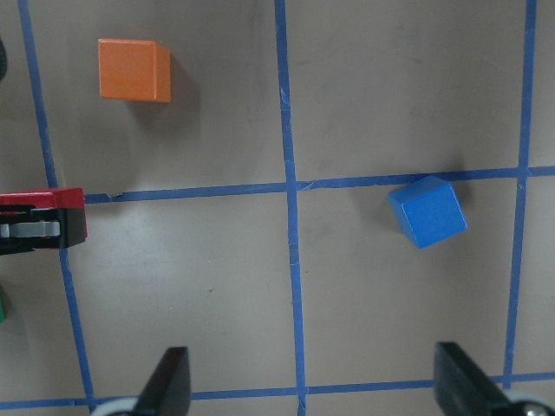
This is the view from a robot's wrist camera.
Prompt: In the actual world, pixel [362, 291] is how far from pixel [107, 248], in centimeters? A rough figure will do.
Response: 28 centimeters

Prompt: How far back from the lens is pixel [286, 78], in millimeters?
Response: 393 millimeters

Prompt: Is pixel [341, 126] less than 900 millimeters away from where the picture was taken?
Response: yes

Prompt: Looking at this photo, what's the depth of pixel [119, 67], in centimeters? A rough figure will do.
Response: 34 centimeters

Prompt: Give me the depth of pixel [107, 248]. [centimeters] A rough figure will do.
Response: 43 centimeters

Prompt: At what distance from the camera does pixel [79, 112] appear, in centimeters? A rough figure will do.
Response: 40 centimeters

